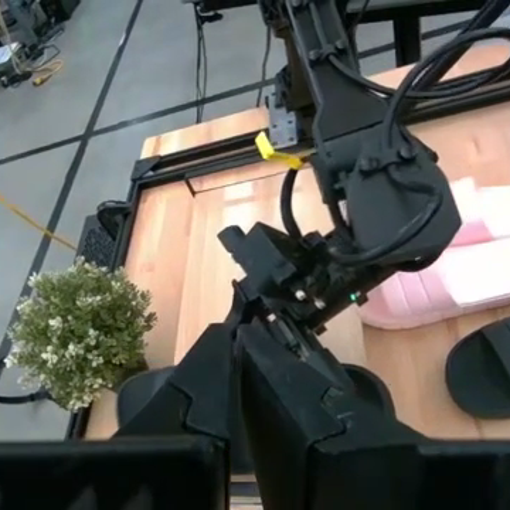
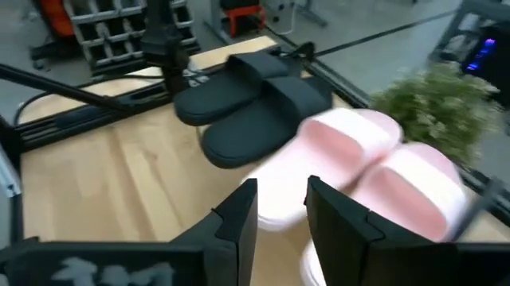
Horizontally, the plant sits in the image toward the right.
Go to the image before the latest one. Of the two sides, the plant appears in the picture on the left.
